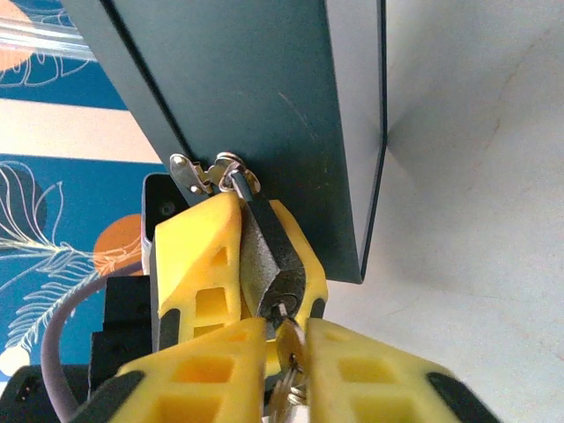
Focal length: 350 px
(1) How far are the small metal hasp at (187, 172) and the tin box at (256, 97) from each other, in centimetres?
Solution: 4.9 centimetres
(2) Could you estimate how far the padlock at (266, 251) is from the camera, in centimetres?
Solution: 9.0 centimetres
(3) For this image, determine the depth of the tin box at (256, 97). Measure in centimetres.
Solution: 10.2 centimetres
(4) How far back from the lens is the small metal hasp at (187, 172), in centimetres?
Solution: 13.7 centimetres
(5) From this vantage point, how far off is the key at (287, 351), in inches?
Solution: 3.7 inches
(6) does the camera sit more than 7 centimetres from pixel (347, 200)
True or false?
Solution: true
